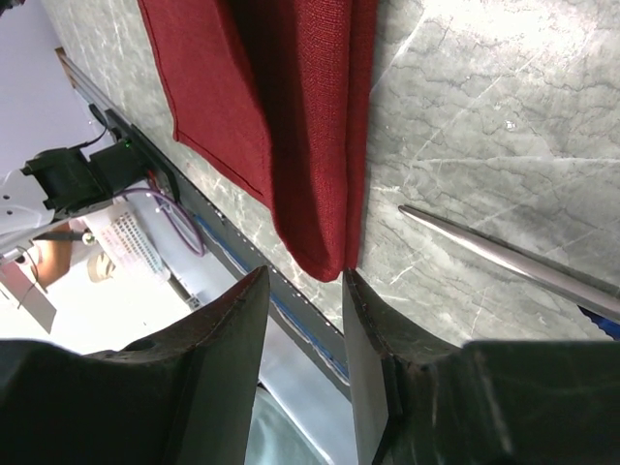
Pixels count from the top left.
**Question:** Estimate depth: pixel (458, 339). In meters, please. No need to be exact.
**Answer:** 0.22 meters

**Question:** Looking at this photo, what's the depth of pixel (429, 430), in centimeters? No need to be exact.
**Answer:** 4 centimeters

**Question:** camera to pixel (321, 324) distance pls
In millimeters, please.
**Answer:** 373 millimeters

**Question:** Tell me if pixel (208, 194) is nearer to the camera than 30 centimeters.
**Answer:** nope

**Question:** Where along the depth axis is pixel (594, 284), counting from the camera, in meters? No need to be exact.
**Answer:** 0.14 meters

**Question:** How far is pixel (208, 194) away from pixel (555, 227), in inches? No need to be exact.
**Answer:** 14 inches

